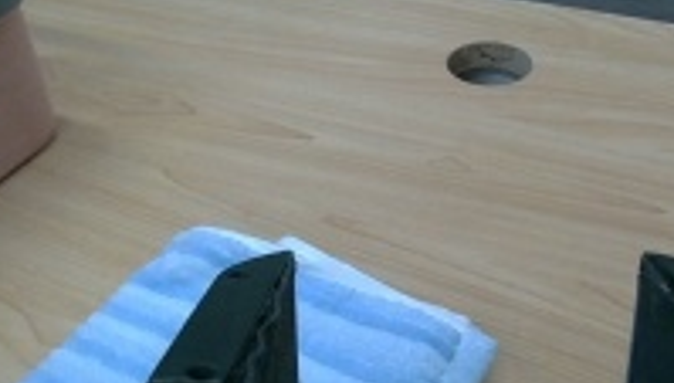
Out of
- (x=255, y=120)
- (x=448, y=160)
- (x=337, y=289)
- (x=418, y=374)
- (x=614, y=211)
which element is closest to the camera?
(x=418, y=374)

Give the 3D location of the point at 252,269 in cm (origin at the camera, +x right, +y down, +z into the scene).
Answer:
(-1.1, 1.0, 9.6)

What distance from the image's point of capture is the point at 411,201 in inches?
13.36

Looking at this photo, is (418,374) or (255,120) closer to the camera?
(418,374)

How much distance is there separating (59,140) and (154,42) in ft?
0.347

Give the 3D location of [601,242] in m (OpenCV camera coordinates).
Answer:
(0.114, 0.022, 0.307)

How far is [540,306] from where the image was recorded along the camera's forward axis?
283 mm

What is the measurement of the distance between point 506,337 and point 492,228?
6.2 centimetres

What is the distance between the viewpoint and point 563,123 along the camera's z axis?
37.6 centimetres

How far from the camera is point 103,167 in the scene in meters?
0.380

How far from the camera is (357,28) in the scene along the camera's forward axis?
473 millimetres

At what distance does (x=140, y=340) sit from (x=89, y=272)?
2.81 inches

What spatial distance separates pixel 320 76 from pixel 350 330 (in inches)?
8.33

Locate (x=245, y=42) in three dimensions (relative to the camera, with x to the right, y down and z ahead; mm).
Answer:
(-55, -91, 471)

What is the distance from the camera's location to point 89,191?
367 millimetres

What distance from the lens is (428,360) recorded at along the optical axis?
0.236 metres

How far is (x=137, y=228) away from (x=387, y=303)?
140 millimetres

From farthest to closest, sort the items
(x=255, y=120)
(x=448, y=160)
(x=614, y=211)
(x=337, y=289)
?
1. (x=255, y=120)
2. (x=448, y=160)
3. (x=614, y=211)
4. (x=337, y=289)

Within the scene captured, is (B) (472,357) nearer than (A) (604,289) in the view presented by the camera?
Yes

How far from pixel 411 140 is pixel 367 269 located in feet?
0.307

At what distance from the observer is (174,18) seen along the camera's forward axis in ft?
1.648

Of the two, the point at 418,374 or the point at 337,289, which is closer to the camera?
the point at 418,374

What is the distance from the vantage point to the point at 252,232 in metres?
0.333
